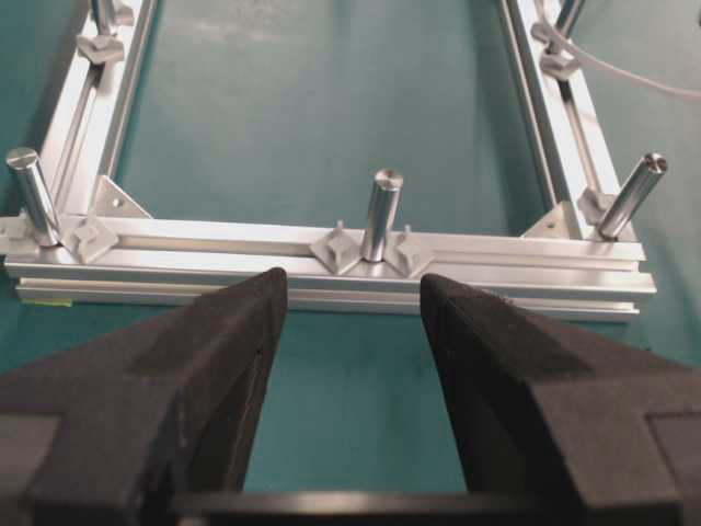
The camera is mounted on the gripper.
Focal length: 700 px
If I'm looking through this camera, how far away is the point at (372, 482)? It's about 30.1 centimetres away.
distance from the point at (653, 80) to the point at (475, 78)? It comes to 13.2 centimetres.
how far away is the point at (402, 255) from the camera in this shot The depth is 33.4 centimetres.
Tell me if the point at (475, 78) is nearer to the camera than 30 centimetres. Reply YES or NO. NO
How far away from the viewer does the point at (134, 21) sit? Roughly 42.2 centimetres.
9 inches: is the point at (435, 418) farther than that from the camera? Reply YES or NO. YES
